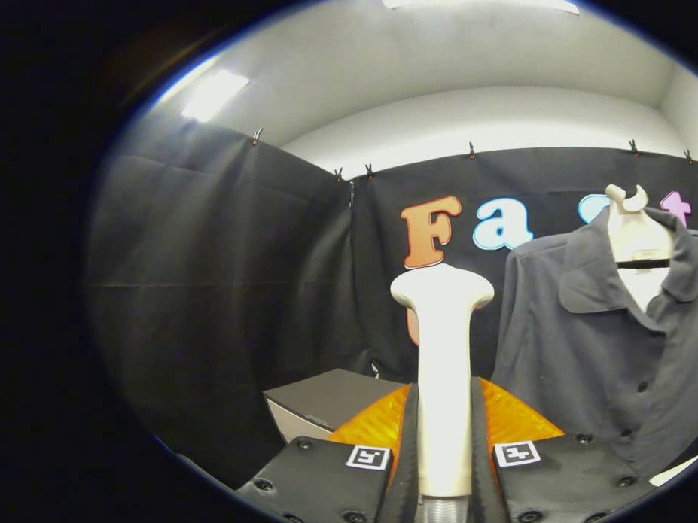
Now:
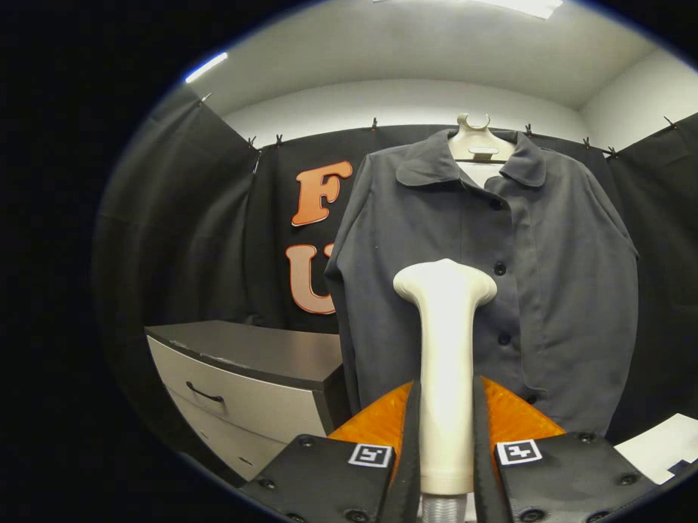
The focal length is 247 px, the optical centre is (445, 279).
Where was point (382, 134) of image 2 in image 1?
[481, 160]
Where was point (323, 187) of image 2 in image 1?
[433, 227]
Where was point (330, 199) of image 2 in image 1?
[443, 240]
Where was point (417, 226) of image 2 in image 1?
[582, 355]
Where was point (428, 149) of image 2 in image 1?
[590, 257]
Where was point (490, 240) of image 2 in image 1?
[641, 363]
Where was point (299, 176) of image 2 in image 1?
[403, 213]
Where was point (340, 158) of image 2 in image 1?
[444, 191]
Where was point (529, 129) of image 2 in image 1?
[634, 146]
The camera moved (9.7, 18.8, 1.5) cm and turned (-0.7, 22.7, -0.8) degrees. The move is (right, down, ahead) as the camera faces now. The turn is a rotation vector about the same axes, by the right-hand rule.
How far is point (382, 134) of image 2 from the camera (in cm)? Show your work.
Same point in image 1: (481, 160)
Lens distortion: too large to triangulate
Depth by eye ≈ 101.6 cm
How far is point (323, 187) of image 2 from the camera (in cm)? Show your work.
Same point in image 1: (433, 227)
Lens distortion: too large to triangulate
Depth by eye ≈ 91.1 cm
